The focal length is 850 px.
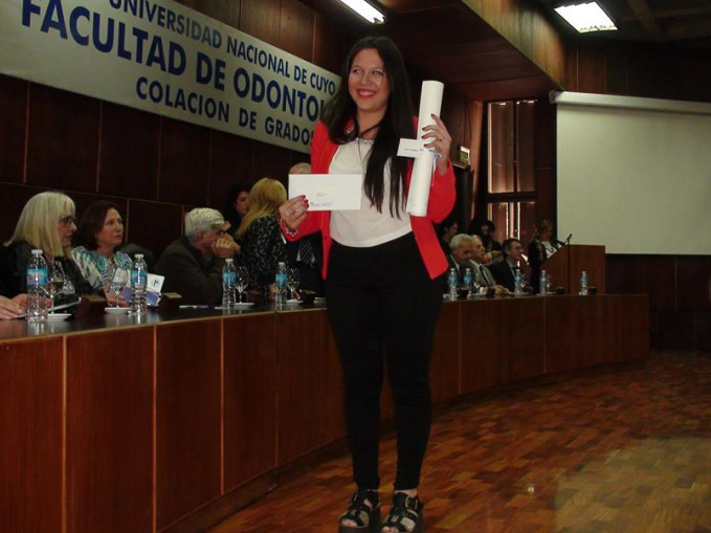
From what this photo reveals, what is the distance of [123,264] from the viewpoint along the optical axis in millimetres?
3557

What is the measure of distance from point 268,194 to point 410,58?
13.0 feet

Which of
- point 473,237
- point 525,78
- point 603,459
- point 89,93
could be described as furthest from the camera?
point 525,78

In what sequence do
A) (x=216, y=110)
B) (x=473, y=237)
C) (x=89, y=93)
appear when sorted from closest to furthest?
(x=89, y=93), (x=216, y=110), (x=473, y=237)

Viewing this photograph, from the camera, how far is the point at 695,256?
933cm

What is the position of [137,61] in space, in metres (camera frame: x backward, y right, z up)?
(-4.18, -1.06, 1.00)

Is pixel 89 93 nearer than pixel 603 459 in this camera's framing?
No

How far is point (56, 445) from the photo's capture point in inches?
61.1

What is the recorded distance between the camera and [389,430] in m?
3.86

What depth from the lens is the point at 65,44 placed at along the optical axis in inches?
149

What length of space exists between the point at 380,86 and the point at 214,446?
103 cm

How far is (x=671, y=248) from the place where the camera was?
30.6ft

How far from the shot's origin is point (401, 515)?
6.85 ft

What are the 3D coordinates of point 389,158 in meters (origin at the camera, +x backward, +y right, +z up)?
(-2.06, 0.08, 0.26)

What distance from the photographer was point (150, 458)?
1.92m

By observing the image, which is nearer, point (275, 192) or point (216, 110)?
point (275, 192)

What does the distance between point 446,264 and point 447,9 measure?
4384mm

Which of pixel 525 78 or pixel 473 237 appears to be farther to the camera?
pixel 525 78

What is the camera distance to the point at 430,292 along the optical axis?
2.08 metres

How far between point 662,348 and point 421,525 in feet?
25.9

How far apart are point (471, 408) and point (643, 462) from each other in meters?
1.54

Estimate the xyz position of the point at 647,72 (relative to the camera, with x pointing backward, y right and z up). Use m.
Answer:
(-9.45, 3.23, 2.14)

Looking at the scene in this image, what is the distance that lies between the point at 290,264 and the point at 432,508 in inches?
54.2
